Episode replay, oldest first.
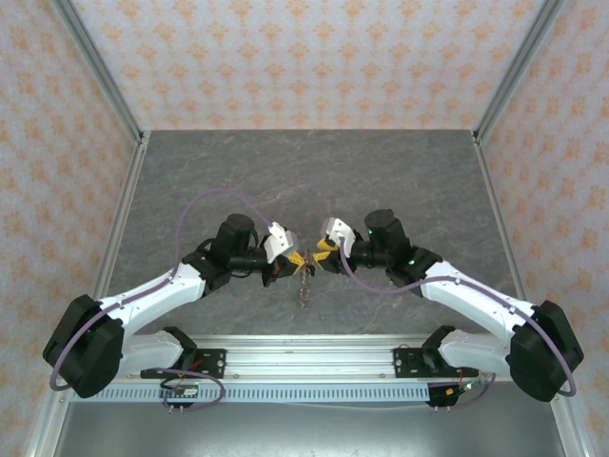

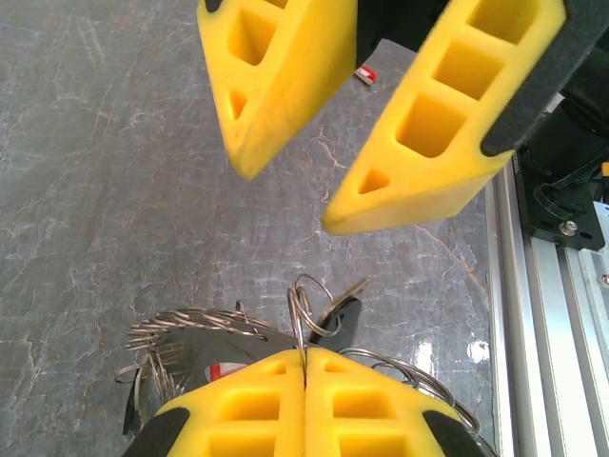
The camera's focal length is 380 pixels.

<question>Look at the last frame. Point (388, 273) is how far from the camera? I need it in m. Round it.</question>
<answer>It's 0.28 m away.</answer>
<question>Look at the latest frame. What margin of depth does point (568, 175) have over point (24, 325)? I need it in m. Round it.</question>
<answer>About 0.12 m further away.</answer>
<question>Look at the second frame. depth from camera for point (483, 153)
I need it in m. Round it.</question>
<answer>It's roughly 0.07 m from the lens.</answer>
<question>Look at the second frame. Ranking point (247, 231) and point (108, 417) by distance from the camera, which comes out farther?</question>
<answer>Point (247, 231) is deeper.</answer>
